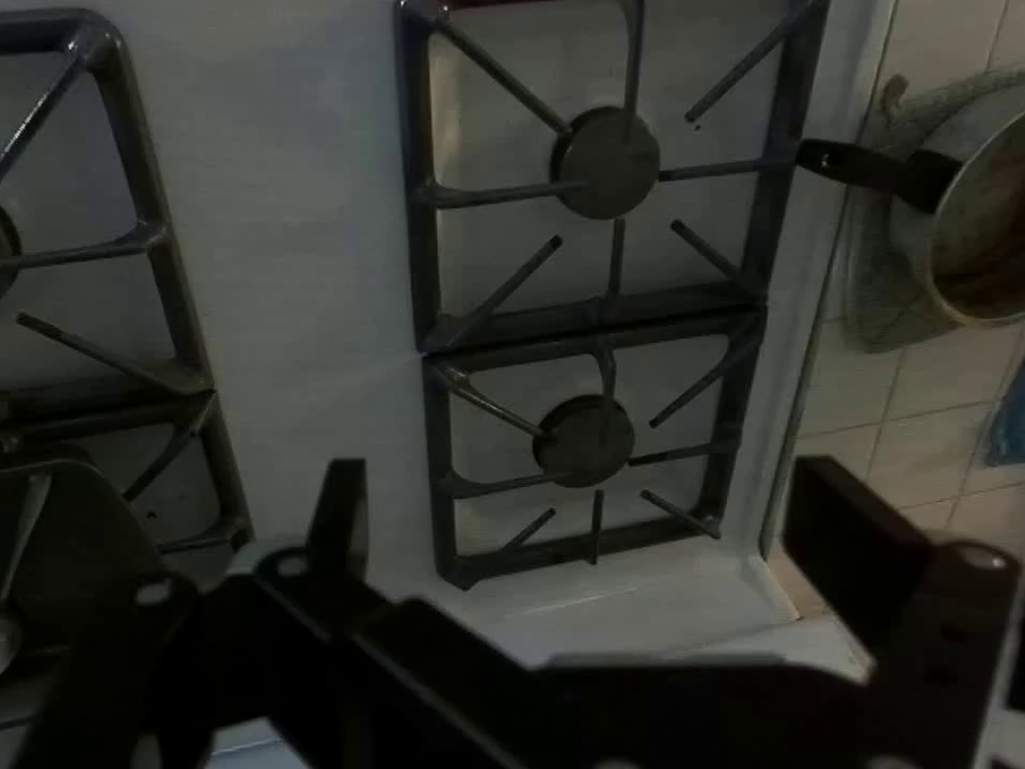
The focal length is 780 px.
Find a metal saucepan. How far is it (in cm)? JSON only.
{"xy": [999, 212], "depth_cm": 56.4}
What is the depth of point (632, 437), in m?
0.625
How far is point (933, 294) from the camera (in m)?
0.543
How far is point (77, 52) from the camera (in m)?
0.400
